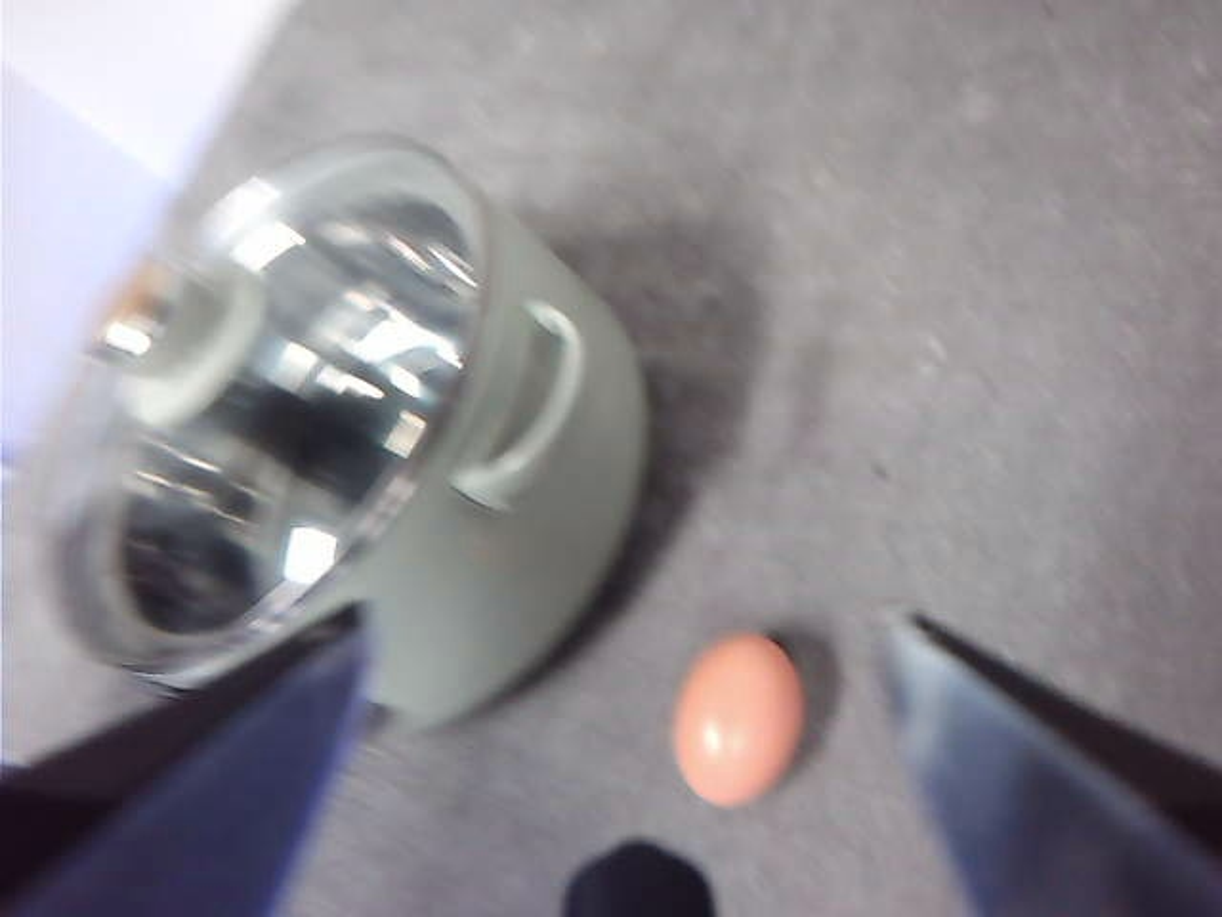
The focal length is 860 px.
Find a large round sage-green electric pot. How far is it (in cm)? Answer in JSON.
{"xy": [363, 396], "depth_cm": 44.7}
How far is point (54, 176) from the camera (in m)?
0.830
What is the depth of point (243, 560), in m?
0.423
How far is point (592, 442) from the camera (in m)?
0.337
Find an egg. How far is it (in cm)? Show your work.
Position in the image: (739, 711)
Edges: (723, 804), (754, 635)
Size in pixels = sqrt((754 - 723)^2 + (804 - 635)^2) = 172 px
Physical size ≈ 5.8 cm
Distance = focal length * physical size / size in pixels = 860 * 5.8 / 172 = 29.0 cm
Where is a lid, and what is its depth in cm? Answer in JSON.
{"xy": [337, 295], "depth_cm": 42.4}
